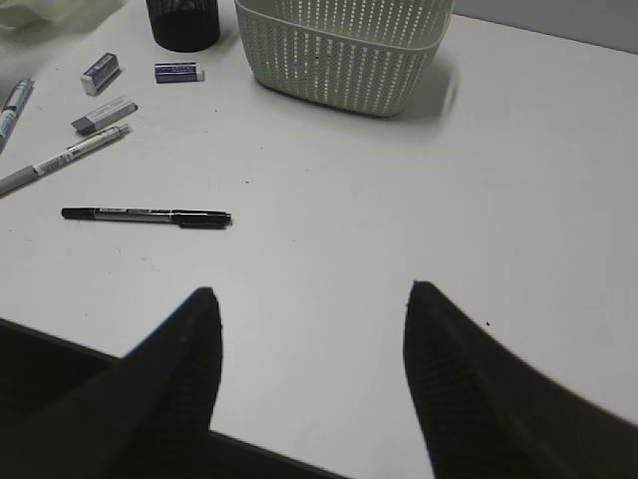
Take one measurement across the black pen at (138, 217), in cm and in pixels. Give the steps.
Physical size ≈ 13.7 cm
Edges: (62, 215), (231, 220)
Size in the image = sqrt((231 - 62)^2 + (220 - 215)^2) = 169 px
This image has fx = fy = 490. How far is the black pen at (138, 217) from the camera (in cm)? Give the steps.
Distance from the camera = focal length * physical size / size in the image = 490 * 13.7 / 169 = 39.7 cm
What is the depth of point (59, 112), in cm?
48.1
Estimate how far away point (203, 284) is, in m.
0.377
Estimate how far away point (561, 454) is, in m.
0.058
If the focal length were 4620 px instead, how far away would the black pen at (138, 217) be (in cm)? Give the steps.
Distance from the camera = focal length * physical size / size in the image = 4620 * 13.7 / 169 = 374.5 cm
